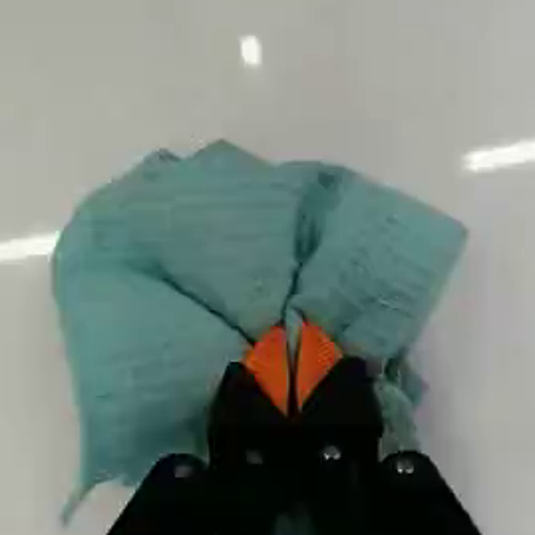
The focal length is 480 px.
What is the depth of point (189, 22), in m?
0.277
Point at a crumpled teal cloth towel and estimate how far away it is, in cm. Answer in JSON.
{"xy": [160, 257], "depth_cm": 18.4}
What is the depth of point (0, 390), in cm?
22.3
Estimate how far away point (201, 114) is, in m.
0.258
